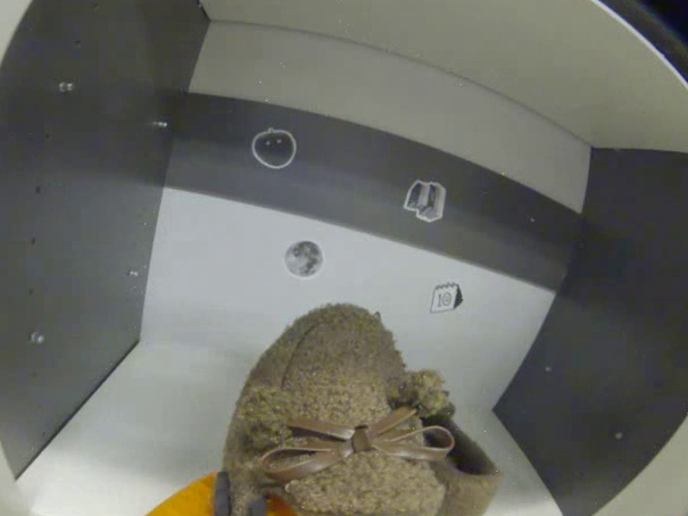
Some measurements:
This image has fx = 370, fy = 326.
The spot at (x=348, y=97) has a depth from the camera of 15.0 in.
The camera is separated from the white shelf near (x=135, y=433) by 10.3 in.
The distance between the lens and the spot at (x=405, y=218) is 16.8 in.
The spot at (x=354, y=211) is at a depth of 16.3 in.
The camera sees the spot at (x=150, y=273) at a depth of 15.2 in.
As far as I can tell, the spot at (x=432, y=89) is 15.5 in from the camera.
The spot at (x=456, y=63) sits 13.7 in from the camera.
